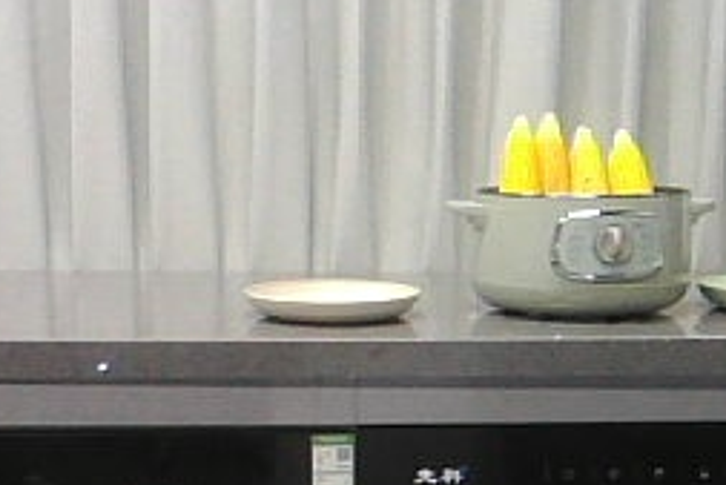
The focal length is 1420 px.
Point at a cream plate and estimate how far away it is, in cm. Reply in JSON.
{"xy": [288, 299], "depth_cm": 148.0}
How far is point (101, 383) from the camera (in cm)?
140.2
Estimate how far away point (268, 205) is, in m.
1.979
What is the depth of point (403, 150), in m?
1.980
